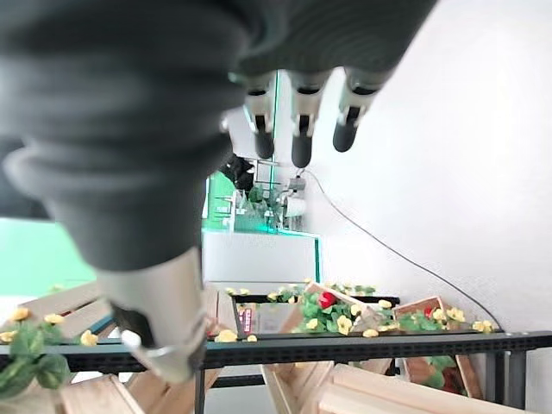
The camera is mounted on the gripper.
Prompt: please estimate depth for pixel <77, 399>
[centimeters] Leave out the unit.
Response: 36.6

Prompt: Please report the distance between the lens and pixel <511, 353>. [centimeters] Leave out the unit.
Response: 63.3

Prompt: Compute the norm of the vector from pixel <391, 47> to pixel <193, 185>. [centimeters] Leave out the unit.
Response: 7.3

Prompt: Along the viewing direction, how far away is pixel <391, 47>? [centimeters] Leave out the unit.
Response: 8.3

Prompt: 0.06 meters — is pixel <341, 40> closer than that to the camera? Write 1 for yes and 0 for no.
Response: 0

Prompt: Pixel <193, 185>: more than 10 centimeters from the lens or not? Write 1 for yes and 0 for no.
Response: 0

